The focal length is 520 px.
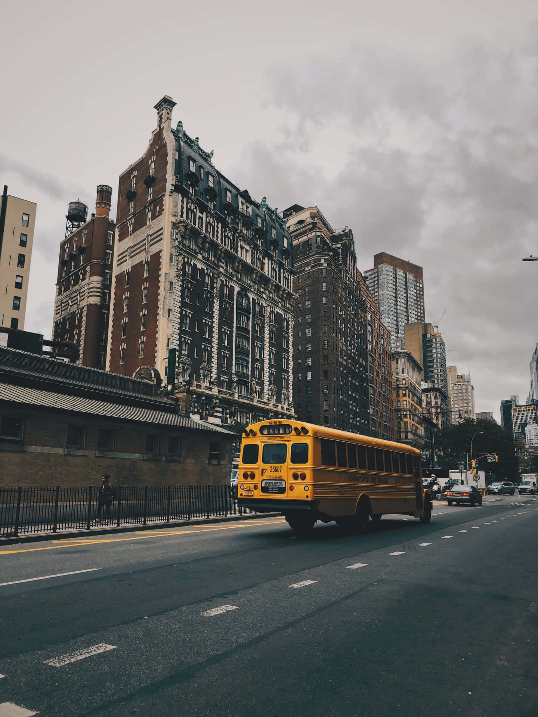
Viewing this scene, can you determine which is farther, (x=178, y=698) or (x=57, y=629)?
(x=57, y=629)

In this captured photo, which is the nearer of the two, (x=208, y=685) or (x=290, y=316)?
(x=208, y=685)

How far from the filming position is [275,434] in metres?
16.2

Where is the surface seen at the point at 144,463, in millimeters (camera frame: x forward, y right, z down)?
(27234, -6551, 5493)

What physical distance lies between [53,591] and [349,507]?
1034 cm

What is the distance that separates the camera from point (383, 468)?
19.0 meters

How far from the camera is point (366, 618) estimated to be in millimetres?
6879

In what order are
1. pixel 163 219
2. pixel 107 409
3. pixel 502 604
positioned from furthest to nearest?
pixel 163 219 > pixel 107 409 > pixel 502 604

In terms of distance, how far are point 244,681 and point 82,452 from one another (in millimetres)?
21158

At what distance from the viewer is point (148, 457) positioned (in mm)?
27484

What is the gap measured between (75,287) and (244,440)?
6805 cm

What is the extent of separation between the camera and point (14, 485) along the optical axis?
21.1 m

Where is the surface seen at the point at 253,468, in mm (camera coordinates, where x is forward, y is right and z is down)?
(16328, -476, 3469)

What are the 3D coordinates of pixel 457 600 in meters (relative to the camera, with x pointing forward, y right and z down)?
(8.17, 2.96, 3.80)

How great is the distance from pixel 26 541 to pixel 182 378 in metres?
39.4

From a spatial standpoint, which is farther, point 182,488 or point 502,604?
point 182,488

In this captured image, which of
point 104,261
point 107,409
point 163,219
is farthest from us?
point 104,261

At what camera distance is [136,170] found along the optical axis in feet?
216

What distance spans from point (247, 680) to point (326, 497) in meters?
10.9

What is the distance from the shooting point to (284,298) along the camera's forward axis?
75.9 metres

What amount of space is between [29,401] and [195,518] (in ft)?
29.2

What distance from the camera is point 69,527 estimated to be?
730 inches

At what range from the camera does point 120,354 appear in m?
61.6
